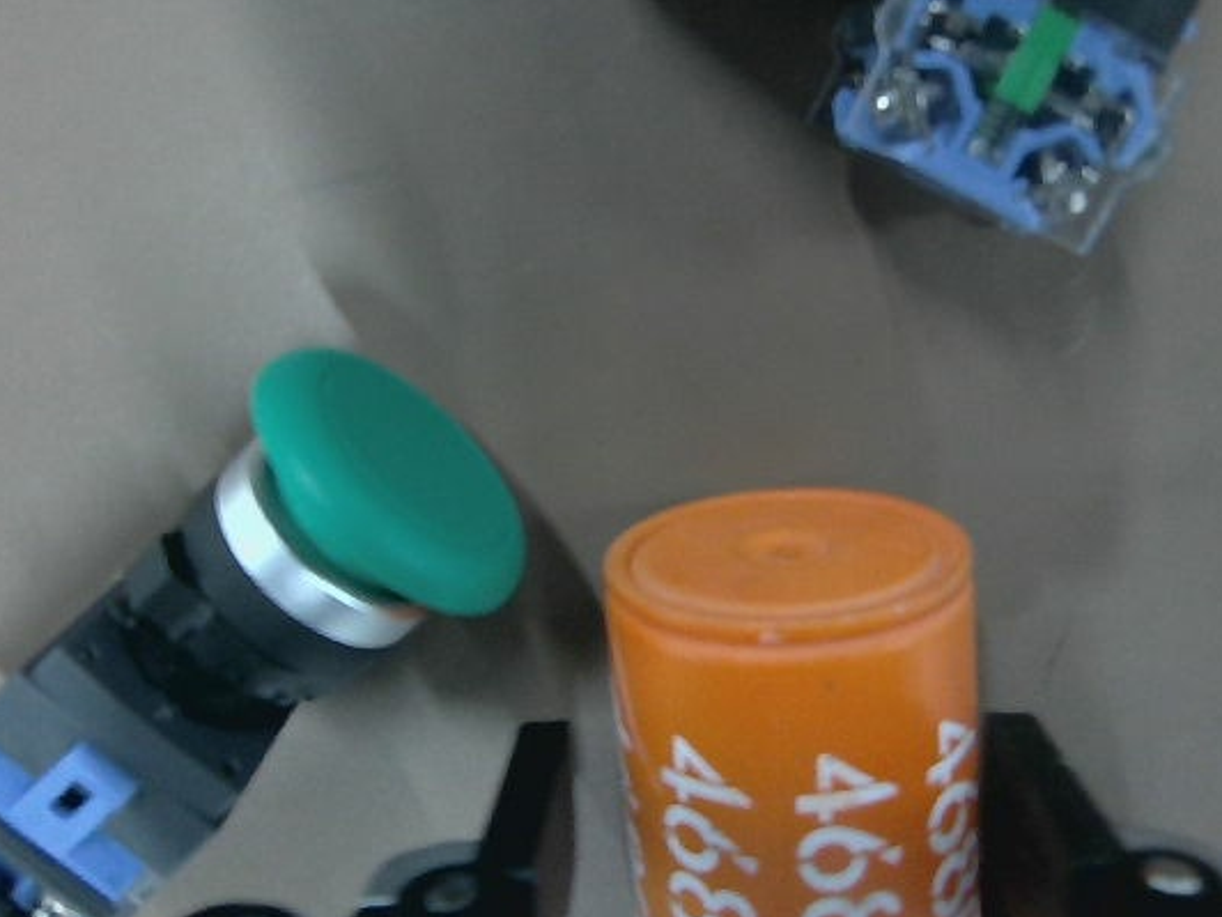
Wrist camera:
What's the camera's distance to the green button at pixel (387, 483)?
about 119 millimetres
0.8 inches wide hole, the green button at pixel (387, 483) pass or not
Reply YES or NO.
NO
